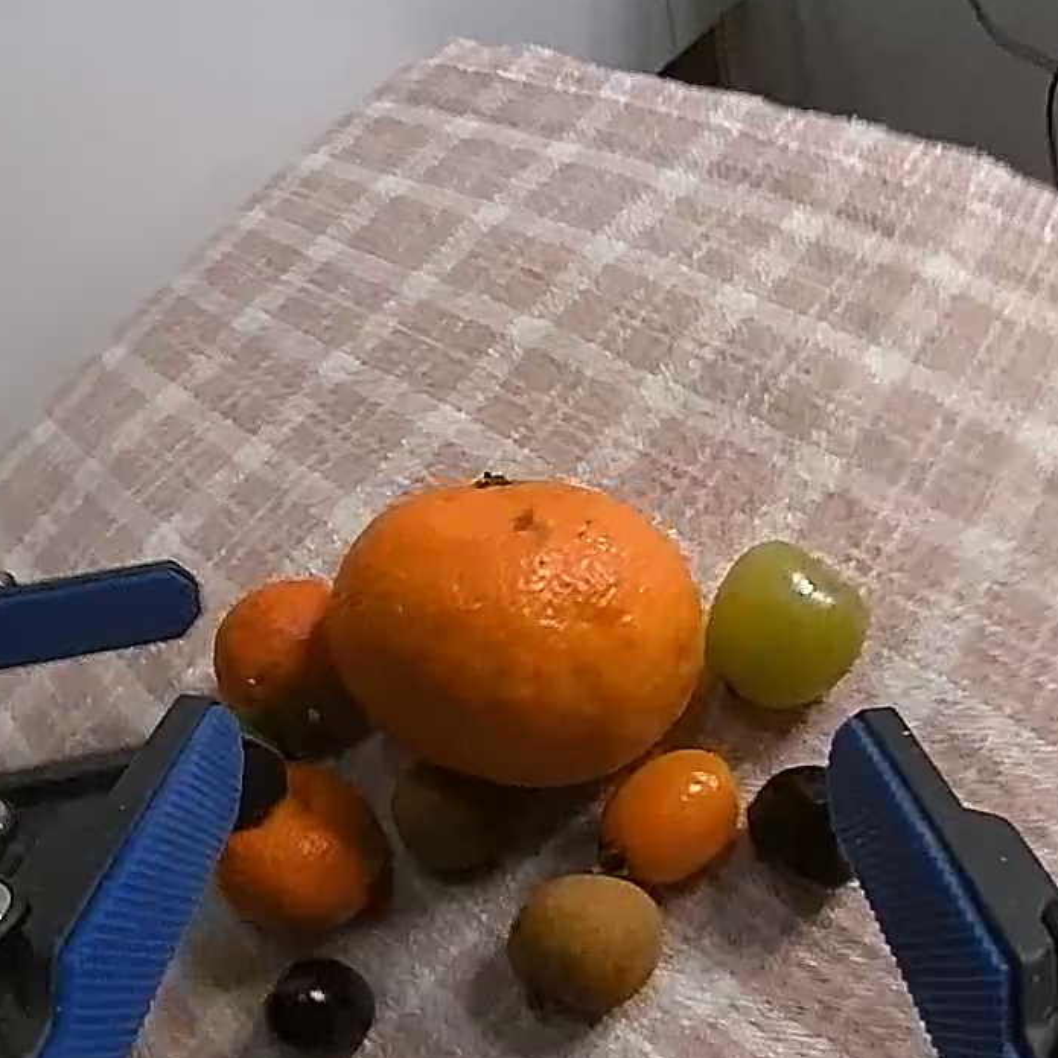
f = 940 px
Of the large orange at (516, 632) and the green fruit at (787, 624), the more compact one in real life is the green fruit.
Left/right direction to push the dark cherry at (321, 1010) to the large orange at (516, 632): right.
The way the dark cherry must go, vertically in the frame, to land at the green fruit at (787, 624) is up.
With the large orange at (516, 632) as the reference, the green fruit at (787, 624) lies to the right in the picture.
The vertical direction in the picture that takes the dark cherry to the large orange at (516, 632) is up.
